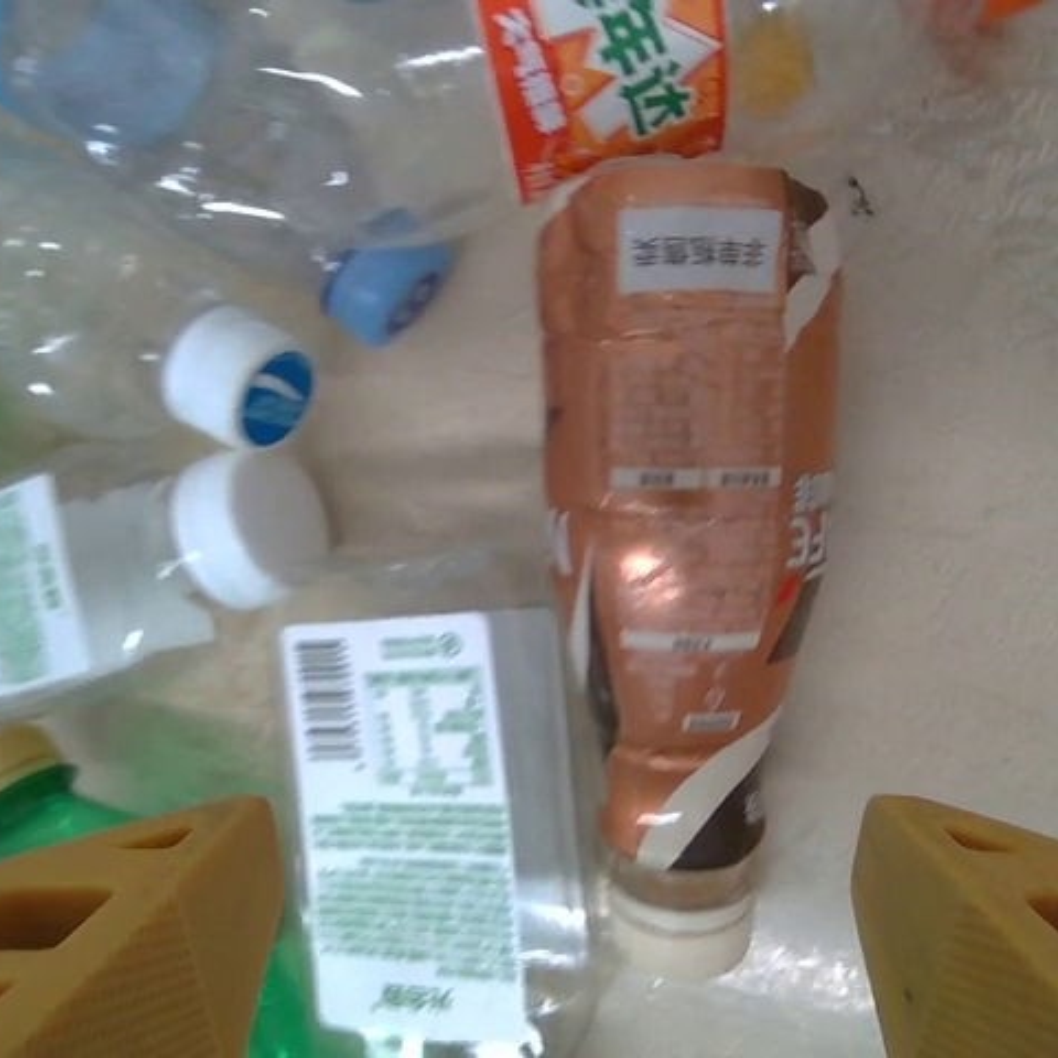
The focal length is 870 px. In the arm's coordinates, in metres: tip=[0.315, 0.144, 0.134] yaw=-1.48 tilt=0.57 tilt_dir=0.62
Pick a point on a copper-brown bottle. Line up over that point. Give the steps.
Copper-brown bottle: at (688, 554)
Spot straight below the gripper: (690, 708)
Error right in the image ≈ 0.002 m
Error up in the image ≈ 0.030 m
Image right, in the arm's axes = (cos(yaw), sin(yaw)) = (cos(-1.48), sin(-1.48)) = (0.091, -0.996)
Image up, in the arm's axes = (-sin(yaw), cos(yaw)) = (0.996, 0.091)
Move = error right × image right + error up × image up = 0.002 × (0.091, -0.996) + 0.030 × (0.996, 0.091) = (0.030, 0.001) m
Goal = tip + move = (0.315, 0.144) + (0.030, 0.001) = (0.345, 0.145) m
Length of the move = √(0.030² + 0.001²) = 0.030 m
Lined up before the move (within 0.02 m)? 0.030 ≥ 0.02, so no
